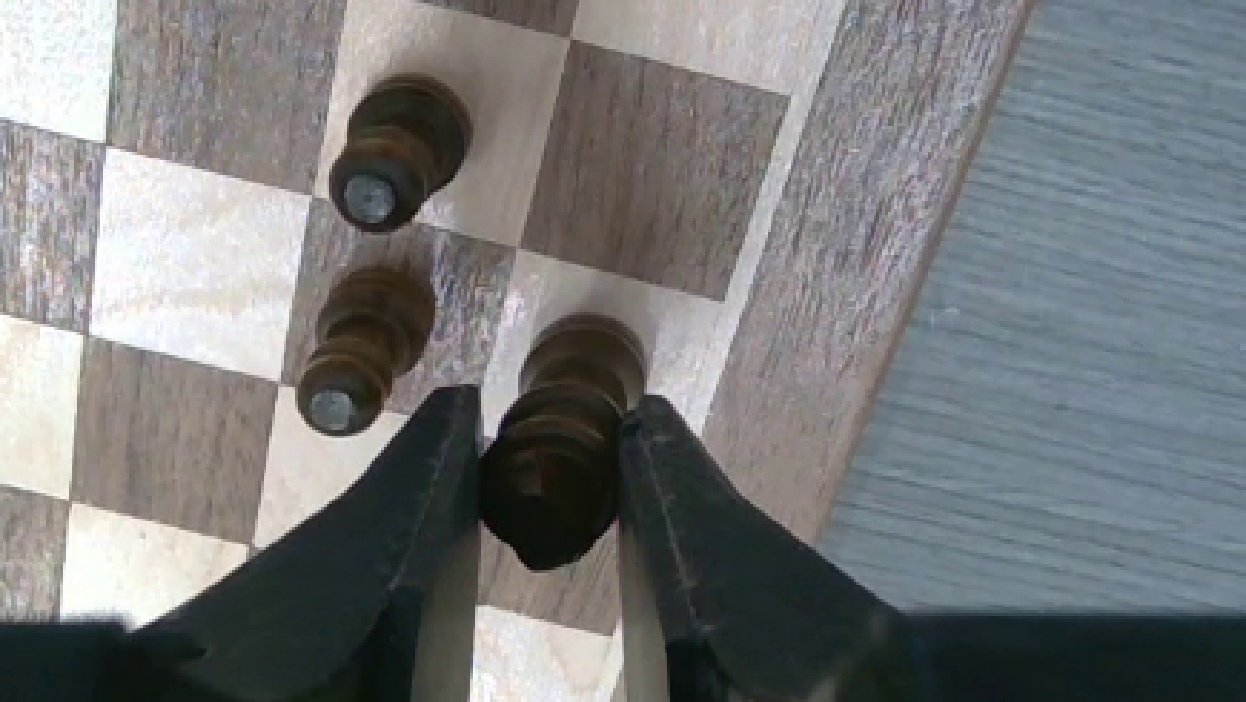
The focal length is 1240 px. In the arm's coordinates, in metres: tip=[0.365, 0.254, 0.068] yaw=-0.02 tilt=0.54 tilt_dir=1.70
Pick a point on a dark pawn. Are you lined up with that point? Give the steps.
Dark pawn: pixel (376, 310)
Spot straight below the gripper: (561, 345)
Gap right in the picture ≈ -0.025 m
Gap up in the picture ≈ 0.004 m
Picture right, in the arm's axes = (cos(yaw), sin(yaw)) = (cos(-0.02), sin(-0.02)) = (1.000, -0.020)
Picture up, in the arm's axes = (-sin(yaw), cos(yaw)) = (0.020, 1.000)
Move = gap right · picture right + gap up · picture up = -0.025 · (1.000, -0.020) + 0.004 · (0.020, 1.000) = (-0.025, 0.005) m
Goal = tip + move = (0.365, 0.254) + (-0.025, 0.005) = (0.340, 0.259) m
Length of the move = √((-0.025)² + 0.005²) = 0.025 m
Lined up (within 0.02 m)? 0.025 ≥ 0.02, so no
